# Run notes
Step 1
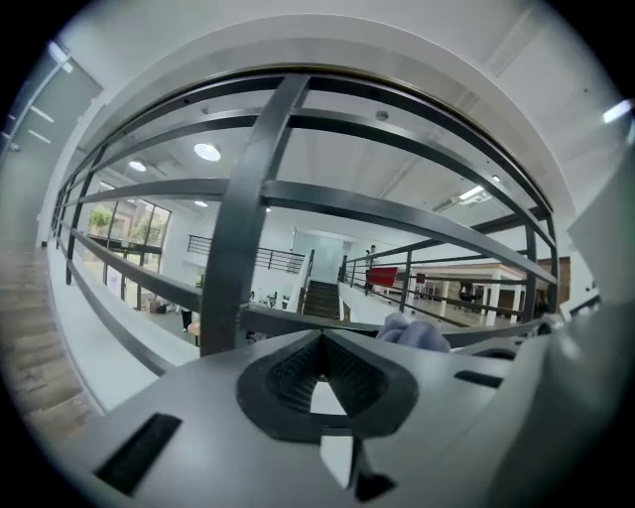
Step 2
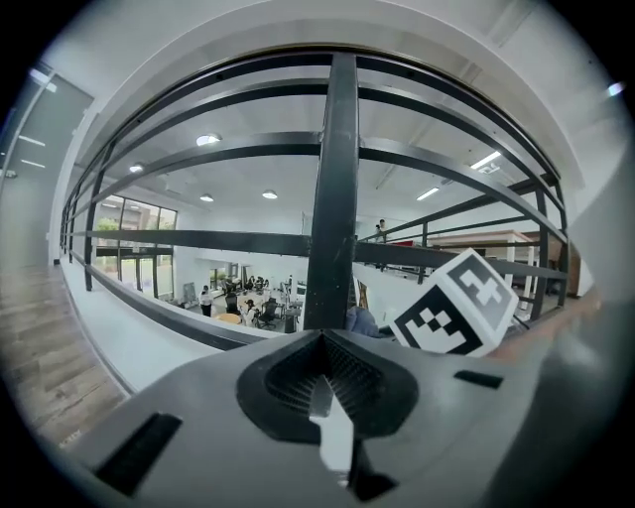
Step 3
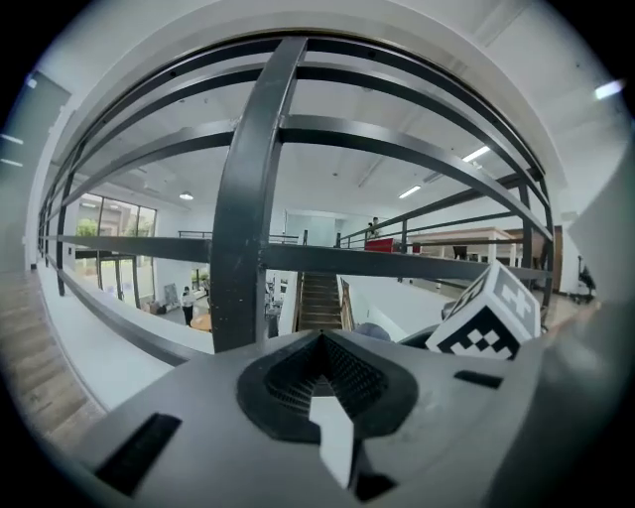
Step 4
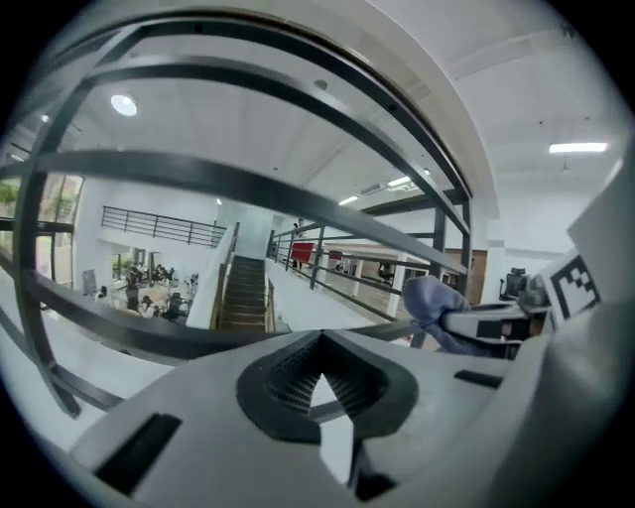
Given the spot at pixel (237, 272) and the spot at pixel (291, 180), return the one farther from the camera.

The spot at pixel (291, 180).

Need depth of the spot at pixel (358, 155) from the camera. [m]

3.74 m.

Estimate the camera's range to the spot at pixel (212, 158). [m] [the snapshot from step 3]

4.12 m.

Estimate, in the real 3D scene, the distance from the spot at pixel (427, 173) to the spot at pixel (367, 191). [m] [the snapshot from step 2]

2.65 m.

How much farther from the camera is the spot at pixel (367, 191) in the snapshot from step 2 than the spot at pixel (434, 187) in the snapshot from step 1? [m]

2.49 m.

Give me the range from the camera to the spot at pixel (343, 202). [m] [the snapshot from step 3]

6.50 m.

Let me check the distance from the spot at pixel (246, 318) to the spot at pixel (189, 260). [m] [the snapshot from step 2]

5.21 m.

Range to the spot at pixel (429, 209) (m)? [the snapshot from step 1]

5.10 m.

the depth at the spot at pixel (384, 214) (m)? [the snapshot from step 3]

6.59 m.

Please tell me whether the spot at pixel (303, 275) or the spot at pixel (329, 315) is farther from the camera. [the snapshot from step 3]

The spot at pixel (303, 275).

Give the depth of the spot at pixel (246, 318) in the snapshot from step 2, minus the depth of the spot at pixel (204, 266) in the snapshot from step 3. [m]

-4.71 m.

